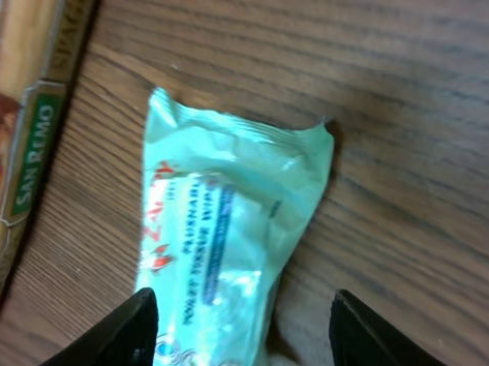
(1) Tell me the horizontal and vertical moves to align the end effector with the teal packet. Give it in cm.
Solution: Left: 0.2cm / up: 2.2cm
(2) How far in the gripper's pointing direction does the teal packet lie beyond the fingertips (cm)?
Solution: ~4.8cm
